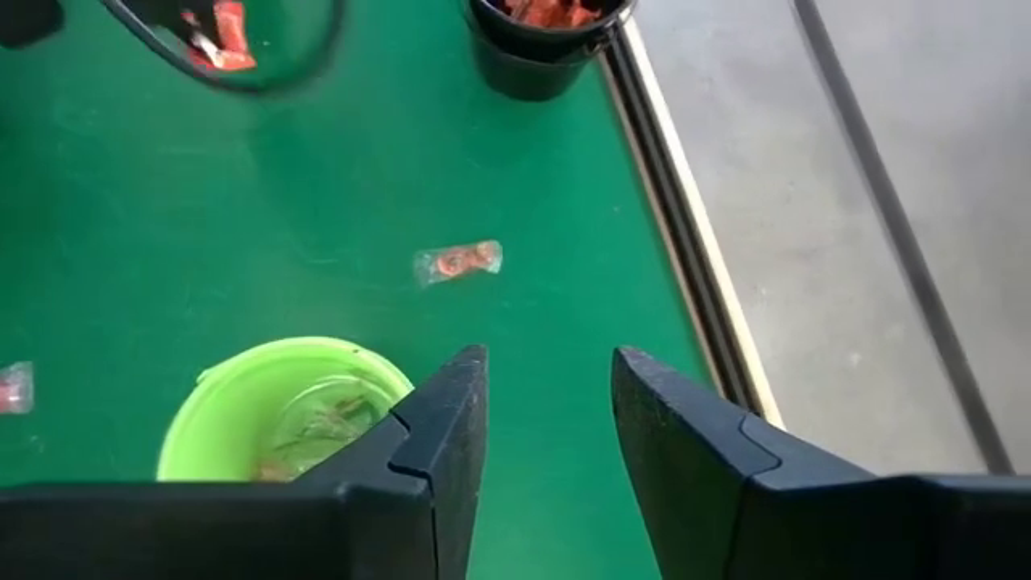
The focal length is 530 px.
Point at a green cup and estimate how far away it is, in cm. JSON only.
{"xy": [252, 395], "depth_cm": 34.3}
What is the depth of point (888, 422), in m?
1.320
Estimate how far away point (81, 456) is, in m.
0.386
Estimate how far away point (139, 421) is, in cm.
39.6
